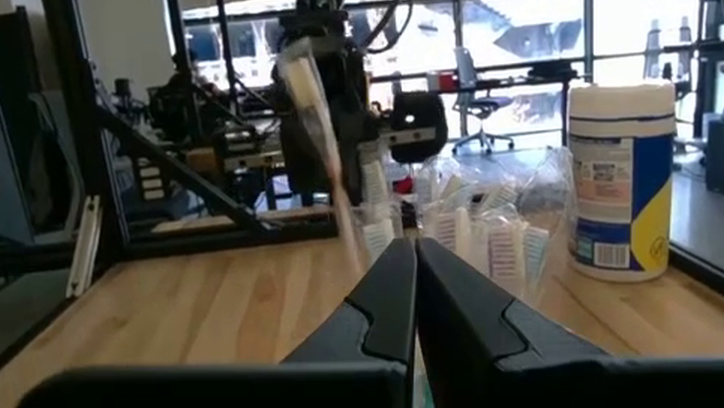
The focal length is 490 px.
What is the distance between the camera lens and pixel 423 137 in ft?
1.328

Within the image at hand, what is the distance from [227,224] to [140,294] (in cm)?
20.6

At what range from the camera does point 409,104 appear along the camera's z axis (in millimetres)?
399

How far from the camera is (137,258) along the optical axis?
755 millimetres

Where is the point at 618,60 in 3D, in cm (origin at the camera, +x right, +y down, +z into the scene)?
(238.7, -133.2, 439.8)

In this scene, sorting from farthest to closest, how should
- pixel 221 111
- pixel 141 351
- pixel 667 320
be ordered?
1. pixel 221 111
2. pixel 141 351
3. pixel 667 320

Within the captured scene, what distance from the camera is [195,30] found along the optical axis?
342.5 centimetres

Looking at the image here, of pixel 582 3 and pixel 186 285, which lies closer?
pixel 186 285

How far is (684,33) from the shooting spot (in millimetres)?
4070

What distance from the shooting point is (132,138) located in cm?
71.5

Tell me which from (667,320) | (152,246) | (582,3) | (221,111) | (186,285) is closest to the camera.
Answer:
(667,320)

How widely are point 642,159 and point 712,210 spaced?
3048 mm

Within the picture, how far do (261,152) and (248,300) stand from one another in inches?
46.71

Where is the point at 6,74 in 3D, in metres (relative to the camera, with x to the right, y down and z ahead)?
(-2.276, -0.832, 3.125)

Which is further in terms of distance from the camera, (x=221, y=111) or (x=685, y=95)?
(x=685, y=95)

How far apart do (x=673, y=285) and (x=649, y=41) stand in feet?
15.478

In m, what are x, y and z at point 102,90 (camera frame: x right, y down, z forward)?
(-0.378, -0.165, 0.711)

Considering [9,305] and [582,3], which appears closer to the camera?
[9,305]

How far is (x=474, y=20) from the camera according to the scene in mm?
4482

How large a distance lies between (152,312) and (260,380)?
1.990ft

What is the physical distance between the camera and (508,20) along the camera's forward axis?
446.4 centimetres

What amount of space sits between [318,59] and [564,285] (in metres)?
0.363

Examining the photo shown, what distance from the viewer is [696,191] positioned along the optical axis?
3232mm
